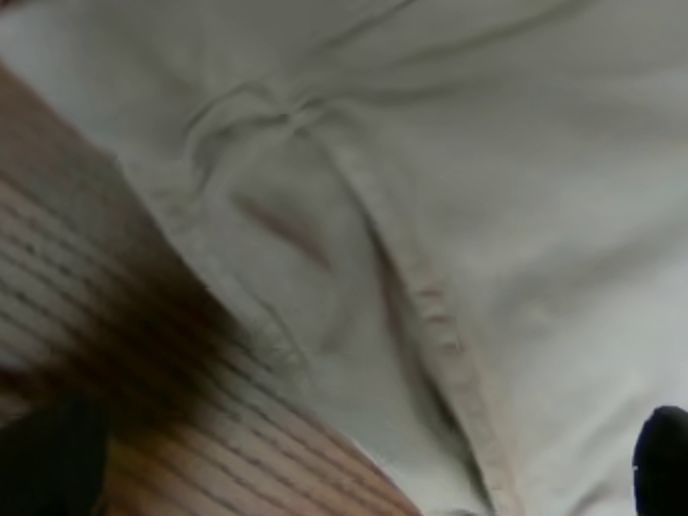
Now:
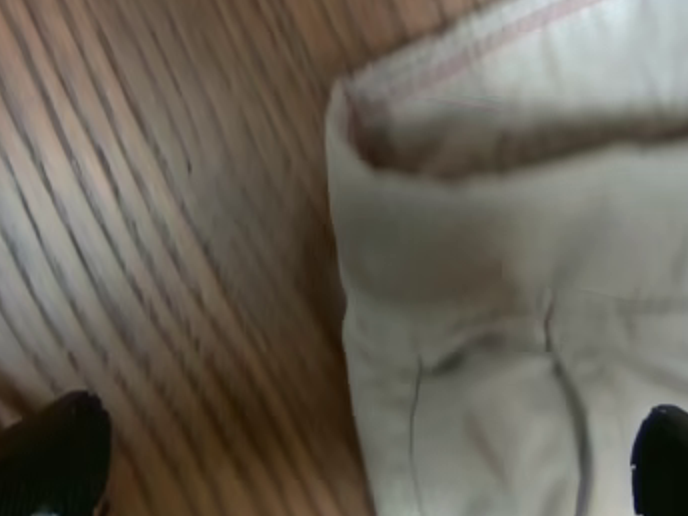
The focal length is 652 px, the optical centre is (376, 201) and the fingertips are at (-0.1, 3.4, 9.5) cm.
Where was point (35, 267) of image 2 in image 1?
out of view
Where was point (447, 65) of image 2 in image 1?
out of view
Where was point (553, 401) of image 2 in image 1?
[311, 157]
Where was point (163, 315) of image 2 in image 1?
[14, 252]
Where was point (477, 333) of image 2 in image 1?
[205, 127]
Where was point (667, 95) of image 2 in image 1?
out of view
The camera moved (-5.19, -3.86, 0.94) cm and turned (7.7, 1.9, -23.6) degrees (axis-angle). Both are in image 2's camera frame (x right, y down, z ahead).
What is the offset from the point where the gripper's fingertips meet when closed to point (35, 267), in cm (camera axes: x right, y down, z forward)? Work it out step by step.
Same point in image 1: out of view, so can't triangulate
Estimated depth ≈ 14.3 cm
Right of the camera = (x − centre x) × depth ÷ focal length = (35 − 376) × 14.3 ÷ 652 = -7.5 cm
Down from the camera = (y − centre y) × depth ÷ focal length = (267 − 201) × 14.3 ÷ 652 = 1.4 cm
Offset = (right, down, depth) − fingertips = (-7.5, 1.4, 14.3) − (-0.1, 3.4, 9.5) = (-7.4, -2.0, 4.8) cm
Between the fingers? no
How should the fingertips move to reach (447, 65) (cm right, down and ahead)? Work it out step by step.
Same point in image 1: out of view, so can't triangulate
Estimated depth ≈ 13.6 cm
Right of the camera = (x − centre x) × depth ÷ focal length = (447 − 376) × 13.6 ÷ 652 = 1.5 cm
Down from the camera = (y − centre y) × depth ÷ focal length = (65 − 201) × 13.6 ÷ 652 = -2.8 cm
Offset = (right, down, depth) − fingertips = (1.5, -2.8, 13.6) − (-0.1, 3.4, 9.5) = (1.6, -6.2, 4.1) cm
Between the fingers? no
